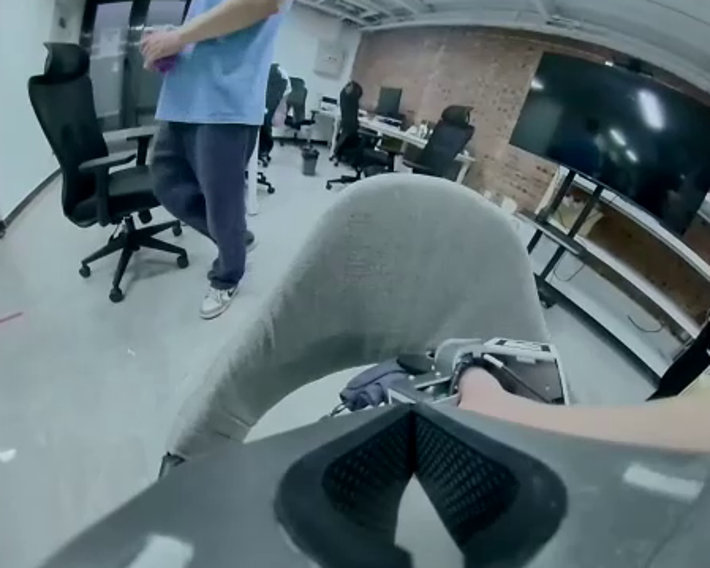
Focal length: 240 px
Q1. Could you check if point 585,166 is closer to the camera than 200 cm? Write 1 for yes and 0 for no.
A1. 1

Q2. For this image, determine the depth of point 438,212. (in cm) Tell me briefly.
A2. About 24.7 cm.

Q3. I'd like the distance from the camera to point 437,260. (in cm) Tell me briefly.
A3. The depth is 27.0 cm.

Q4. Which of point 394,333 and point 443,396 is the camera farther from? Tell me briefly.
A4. Probably point 394,333.

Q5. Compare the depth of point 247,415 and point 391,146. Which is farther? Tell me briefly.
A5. It's point 391,146.

